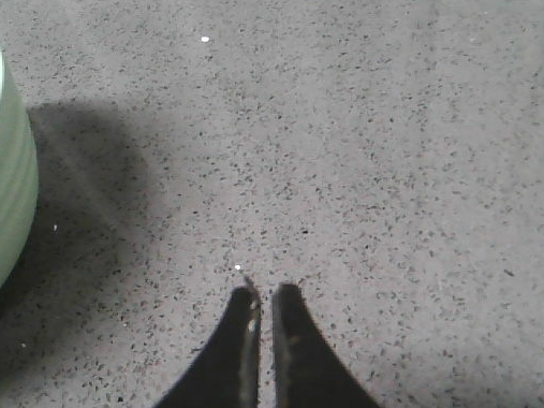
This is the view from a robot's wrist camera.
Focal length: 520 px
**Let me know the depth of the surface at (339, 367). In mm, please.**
Estimated at 81 millimetres.

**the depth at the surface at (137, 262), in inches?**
Roughly 10.2 inches from the viewpoint.

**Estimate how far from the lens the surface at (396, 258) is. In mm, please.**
Around 237 millimetres.

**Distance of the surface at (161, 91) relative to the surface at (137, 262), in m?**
Approximately 0.130 metres.

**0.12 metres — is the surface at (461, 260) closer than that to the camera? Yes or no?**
No

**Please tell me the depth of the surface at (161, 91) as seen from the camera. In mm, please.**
339 millimetres from the camera.

